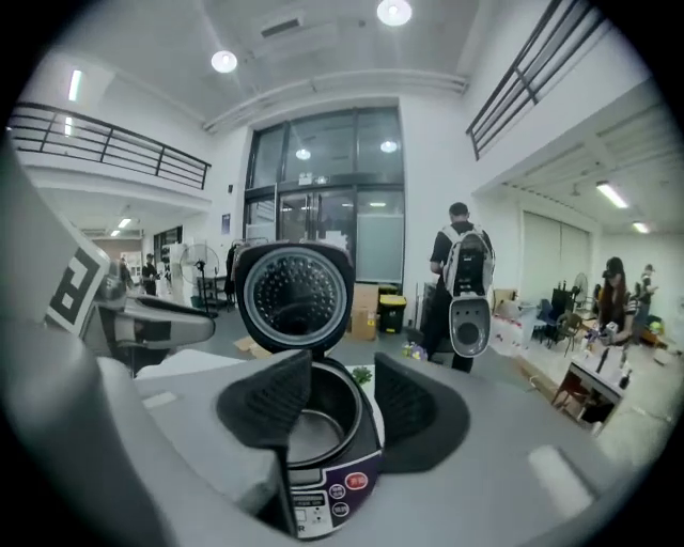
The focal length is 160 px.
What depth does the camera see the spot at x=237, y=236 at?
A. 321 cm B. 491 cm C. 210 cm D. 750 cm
A.
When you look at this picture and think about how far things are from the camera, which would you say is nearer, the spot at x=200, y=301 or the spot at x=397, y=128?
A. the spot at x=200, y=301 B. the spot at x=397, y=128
B.
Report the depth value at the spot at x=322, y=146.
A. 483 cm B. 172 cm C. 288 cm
C.
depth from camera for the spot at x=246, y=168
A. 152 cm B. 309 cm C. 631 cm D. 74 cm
B.
